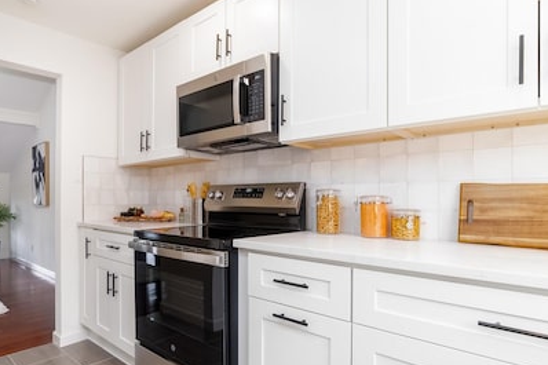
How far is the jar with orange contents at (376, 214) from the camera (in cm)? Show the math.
Edges: (374, 195), (374, 238)
Actual size ≈ 19.6 cm
Size in pixels = 238 − 195 = 43 px
Focal length ≈ 350 px
Depth = focal length × actual size / size in pixels = 350 × 19.6 / 43 = 159.5 cm
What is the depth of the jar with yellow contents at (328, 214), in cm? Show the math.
Edges: (328, 188), (328, 234)
Actual size ≈ 23.0 cm
Size in pixels = 234 − 188 = 46 px
Depth = focal length × actual size / size in pixels = 350 × 23.0 / 46 = 175.0 cm
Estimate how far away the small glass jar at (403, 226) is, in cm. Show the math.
Edges: (405, 209), (405, 240)
Actual size ≈ 13.8 cm
Size in pixels = 240 − 209 = 31 px
Depth = focal length × actual size / size in pixels = 350 × 13.8 / 31 = 155.8 cm
